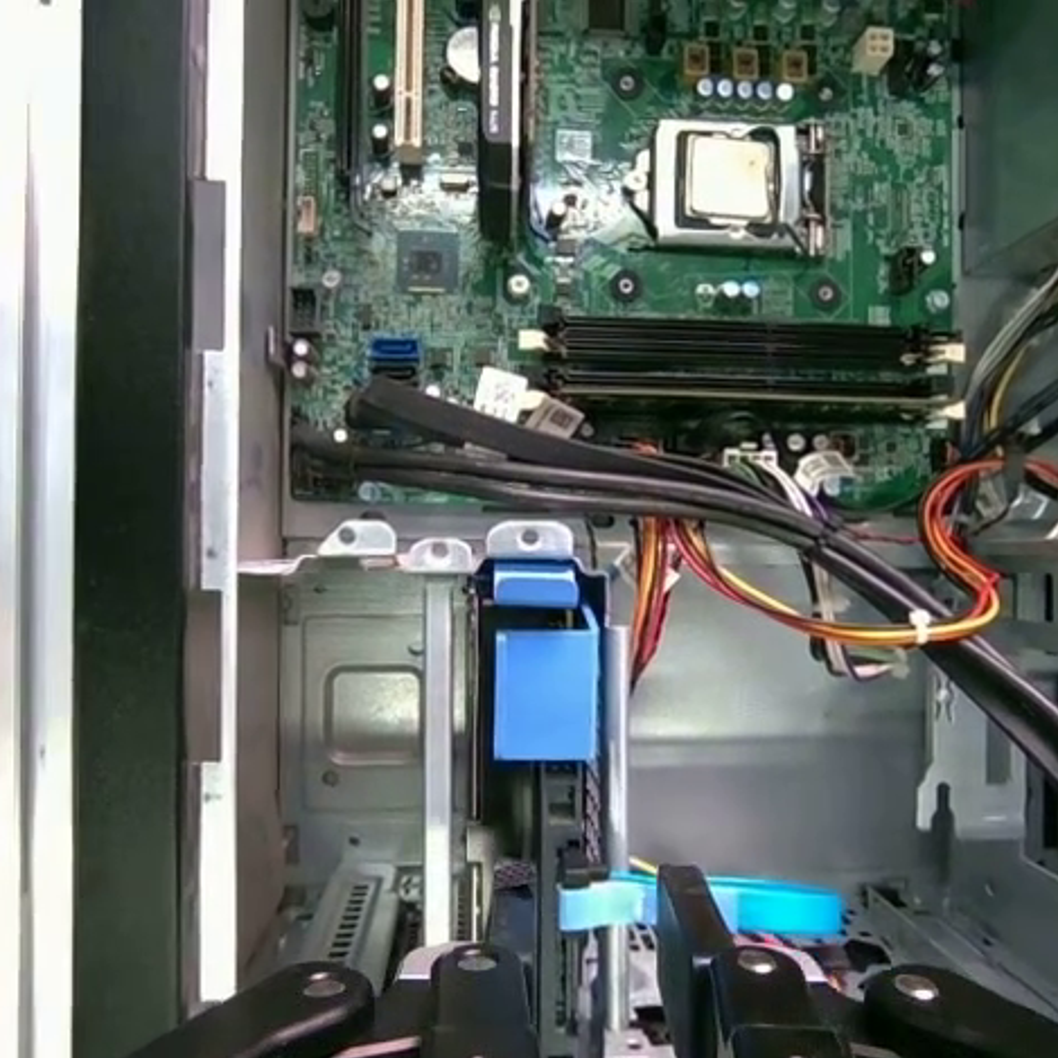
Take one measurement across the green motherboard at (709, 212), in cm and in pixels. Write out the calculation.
Real size ≈ 24.7 cm
Edge pixels: (292, 212), (955, 212)
Size in pixels = 955 − 292 = 663 px
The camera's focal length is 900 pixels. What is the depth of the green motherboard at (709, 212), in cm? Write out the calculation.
Depth = focal length × real size ÷ size in pixels = 900 × 24.7 ÷ 663 = 33.5 cm
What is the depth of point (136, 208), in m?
0.158
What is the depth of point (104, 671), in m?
0.157
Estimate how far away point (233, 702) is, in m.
0.166
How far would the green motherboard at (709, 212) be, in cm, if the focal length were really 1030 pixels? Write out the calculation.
Depth = focal length × real size ÷ size in pixels = 1030 × 24.7 ÷ 663 = 38.4 cm
